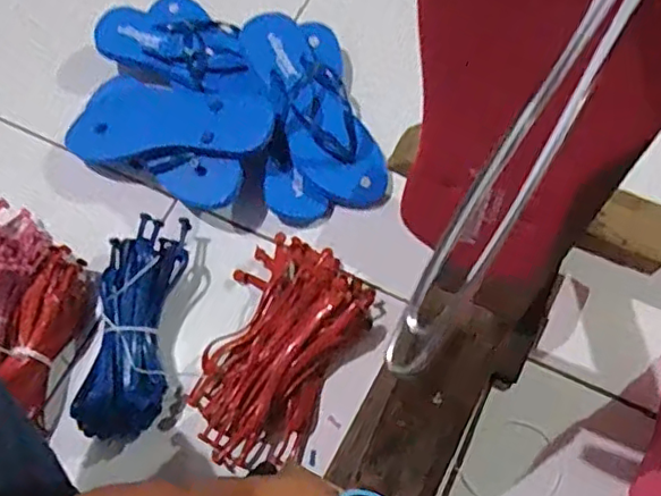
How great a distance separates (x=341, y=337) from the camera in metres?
0.647

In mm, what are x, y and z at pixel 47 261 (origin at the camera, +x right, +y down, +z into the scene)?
(-287, 14, 661)

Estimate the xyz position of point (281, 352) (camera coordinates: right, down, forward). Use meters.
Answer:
(-0.048, 0.102, 0.639)

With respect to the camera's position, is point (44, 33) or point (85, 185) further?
point (44, 33)

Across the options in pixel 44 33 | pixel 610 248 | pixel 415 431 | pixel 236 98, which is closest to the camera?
pixel 415 431

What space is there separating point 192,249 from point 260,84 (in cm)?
20.7

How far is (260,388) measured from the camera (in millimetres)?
629

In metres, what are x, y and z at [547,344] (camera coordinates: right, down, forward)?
(0.221, 0.099, 0.666)

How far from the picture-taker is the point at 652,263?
607 mm

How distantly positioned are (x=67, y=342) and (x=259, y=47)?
0.384m

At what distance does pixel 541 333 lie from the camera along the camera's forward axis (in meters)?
0.670

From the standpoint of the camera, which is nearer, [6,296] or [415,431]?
[415,431]

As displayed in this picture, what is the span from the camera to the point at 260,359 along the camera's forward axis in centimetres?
64.0

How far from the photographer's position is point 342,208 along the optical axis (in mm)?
719

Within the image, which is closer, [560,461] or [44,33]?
[560,461]

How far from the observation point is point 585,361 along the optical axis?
0.659 m

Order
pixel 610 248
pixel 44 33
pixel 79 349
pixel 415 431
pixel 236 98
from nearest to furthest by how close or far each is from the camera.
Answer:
pixel 415 431, pixel 610 248, pixel 79 349, pixel 236 98, pixel 44 33

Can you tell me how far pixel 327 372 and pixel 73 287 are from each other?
0.905 feet

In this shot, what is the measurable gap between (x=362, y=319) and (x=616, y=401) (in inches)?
10.40

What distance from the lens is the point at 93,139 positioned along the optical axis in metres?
0.749

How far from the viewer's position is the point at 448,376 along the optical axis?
19.75 inches

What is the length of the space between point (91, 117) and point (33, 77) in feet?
1.114

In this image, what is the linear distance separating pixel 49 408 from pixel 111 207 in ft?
0.765
